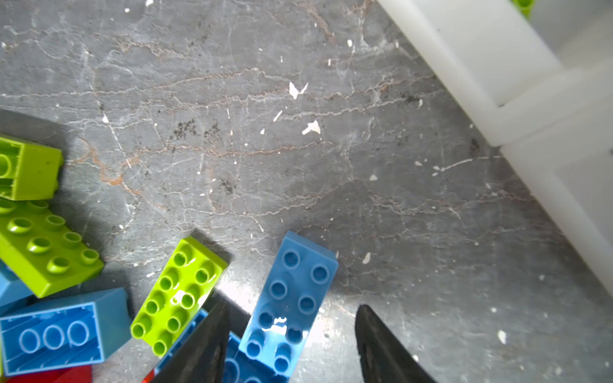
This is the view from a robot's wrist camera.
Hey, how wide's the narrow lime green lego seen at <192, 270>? around 2.9 cm
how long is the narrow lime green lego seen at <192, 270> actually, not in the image around 6.5 cm
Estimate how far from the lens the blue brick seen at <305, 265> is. around 11.1 cm
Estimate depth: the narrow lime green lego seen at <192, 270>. around 12.9 cm
